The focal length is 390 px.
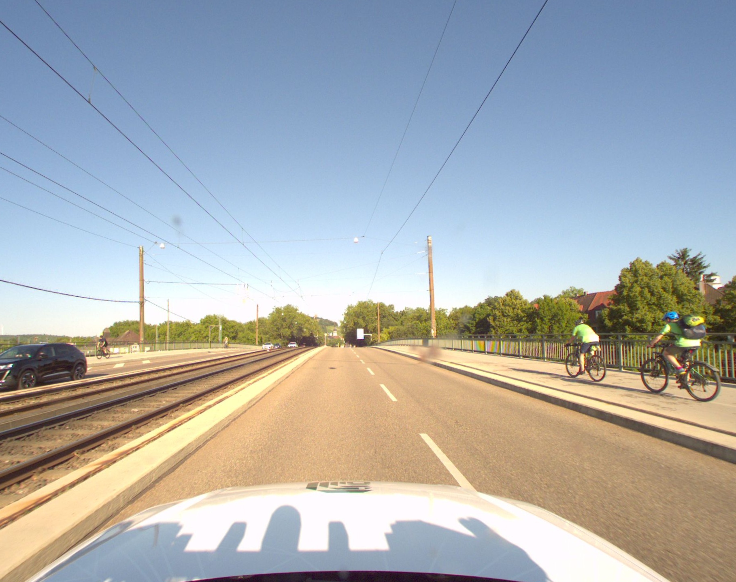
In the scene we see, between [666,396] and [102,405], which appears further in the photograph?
[666,396]

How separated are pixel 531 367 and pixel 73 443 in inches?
543

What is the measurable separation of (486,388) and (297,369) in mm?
8535

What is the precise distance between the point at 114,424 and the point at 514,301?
80.4 metres

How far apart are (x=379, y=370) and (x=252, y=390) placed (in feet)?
25.2

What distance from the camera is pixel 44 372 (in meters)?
12.5

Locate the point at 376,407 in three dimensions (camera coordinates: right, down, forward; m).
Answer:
(0.13, 2.36, 7.91)

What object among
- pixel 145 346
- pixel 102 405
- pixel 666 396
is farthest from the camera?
pixel 145 346

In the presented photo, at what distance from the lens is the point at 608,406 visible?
7.23 meters

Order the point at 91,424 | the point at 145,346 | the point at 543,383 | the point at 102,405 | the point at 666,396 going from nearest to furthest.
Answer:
1. the point at 91,424
2. the point at 102,405
3. the point at 666,396
4. the point at 543,383
5. the point at 145,346

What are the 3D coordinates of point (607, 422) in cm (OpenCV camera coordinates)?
(390, 217, 668)

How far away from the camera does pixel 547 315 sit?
60552 mm

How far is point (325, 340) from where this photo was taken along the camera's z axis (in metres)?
60.2

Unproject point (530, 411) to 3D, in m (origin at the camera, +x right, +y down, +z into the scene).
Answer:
(3.08, 2.29, 7.65)

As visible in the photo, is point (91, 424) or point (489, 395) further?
point (489, 395)

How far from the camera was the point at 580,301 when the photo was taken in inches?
3289

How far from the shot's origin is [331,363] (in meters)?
20.4

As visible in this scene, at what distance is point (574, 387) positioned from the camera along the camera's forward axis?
946 cm

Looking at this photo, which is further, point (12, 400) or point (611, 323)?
point (611, 323)

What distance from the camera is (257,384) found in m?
10.4

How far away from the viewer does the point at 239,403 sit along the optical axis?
7.45 meters

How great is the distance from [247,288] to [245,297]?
3.30ft

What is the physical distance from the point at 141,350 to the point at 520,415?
133 feet
